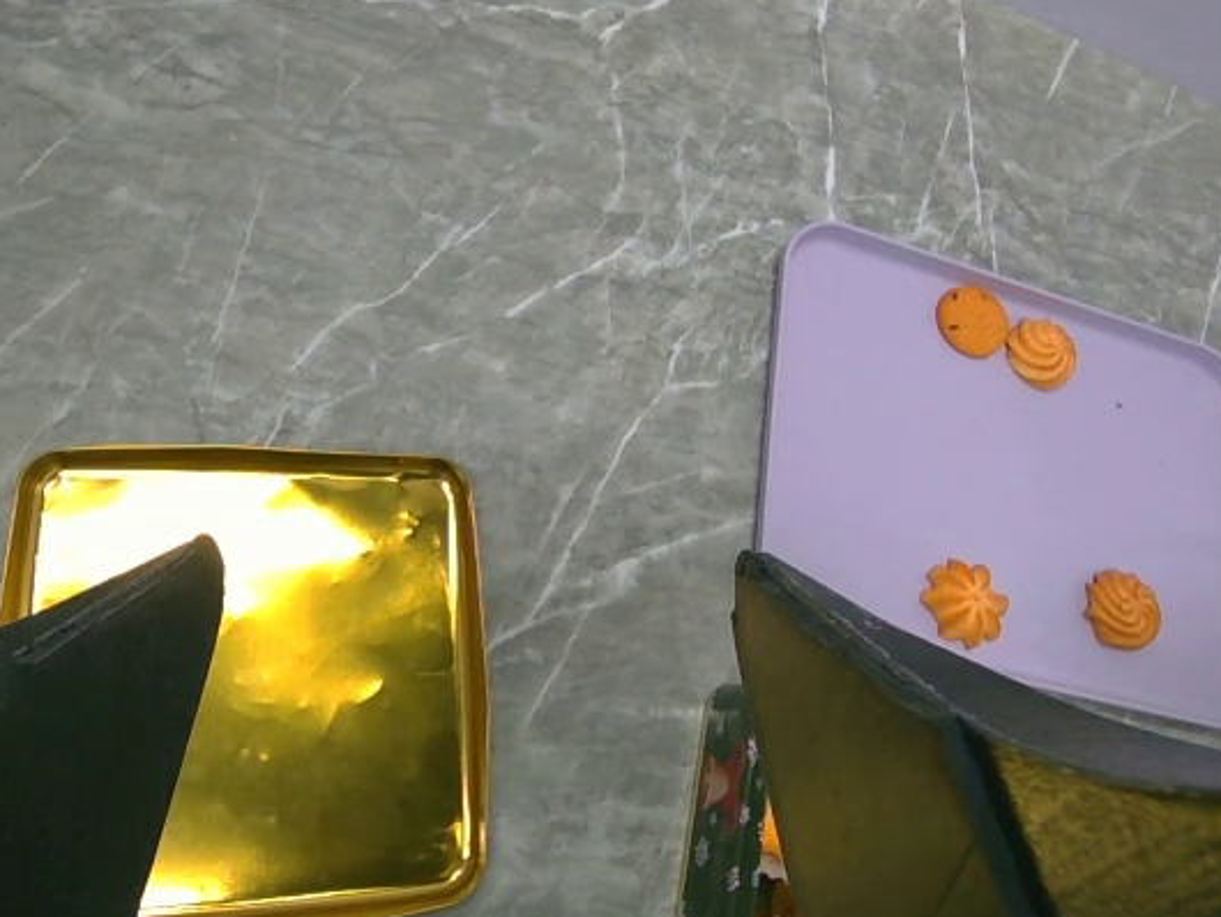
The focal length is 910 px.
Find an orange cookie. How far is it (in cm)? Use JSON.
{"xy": [971, 314], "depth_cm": 48.7}
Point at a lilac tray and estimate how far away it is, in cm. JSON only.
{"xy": [915, 455], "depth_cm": 45.8}
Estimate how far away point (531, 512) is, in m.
0.40
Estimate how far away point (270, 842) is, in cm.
33.3
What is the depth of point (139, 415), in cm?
36.6
